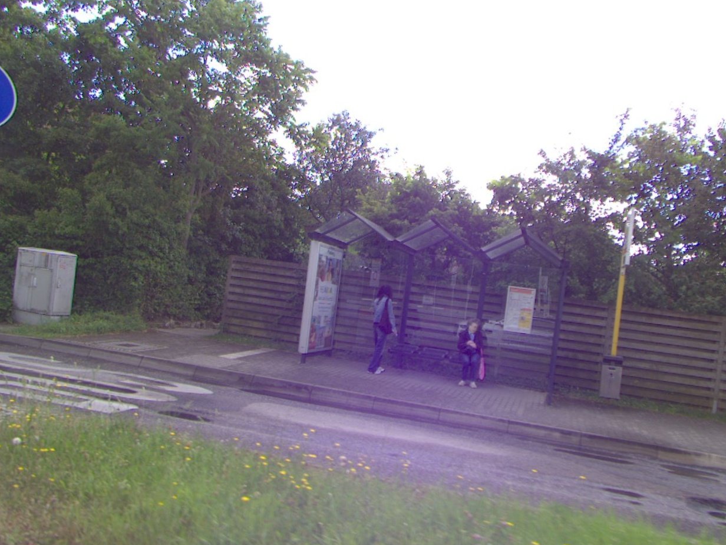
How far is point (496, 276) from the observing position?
12124 mm

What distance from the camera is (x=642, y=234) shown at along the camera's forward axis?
36.7ft

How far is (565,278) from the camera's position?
370 inches

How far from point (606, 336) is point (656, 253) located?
197cm

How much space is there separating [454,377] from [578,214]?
13.1ft

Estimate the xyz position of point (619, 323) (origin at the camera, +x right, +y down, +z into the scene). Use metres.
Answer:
(4.61, 0.88, 10.03)

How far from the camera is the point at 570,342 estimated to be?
11185 millimetres

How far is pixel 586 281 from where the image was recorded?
1171cm

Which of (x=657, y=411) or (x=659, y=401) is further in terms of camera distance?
(x=659, y=401)

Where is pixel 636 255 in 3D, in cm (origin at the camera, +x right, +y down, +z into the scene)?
(544, -33, 1110)

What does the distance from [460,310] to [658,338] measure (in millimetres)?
3889

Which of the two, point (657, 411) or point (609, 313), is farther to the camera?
point (609, 313)

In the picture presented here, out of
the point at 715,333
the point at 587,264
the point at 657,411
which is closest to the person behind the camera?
the point at 657,411

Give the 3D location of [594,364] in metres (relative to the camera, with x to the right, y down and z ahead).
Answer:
(4.59, 1.74, 11.05)

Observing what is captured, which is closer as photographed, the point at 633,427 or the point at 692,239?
the point at 633,427

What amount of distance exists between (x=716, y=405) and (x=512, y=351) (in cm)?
392

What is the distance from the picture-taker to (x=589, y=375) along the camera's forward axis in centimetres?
1101

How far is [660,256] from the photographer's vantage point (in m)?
11.1

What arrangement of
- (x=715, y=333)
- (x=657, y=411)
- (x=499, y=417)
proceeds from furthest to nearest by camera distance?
(x=715, y=333) > (x=657, y=411) > (x=499, y=417)

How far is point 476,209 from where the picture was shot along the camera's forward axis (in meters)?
13.2

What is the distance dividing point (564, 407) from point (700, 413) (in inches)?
122

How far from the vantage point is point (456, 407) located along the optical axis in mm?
8433

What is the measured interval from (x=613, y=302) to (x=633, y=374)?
55.5 inches
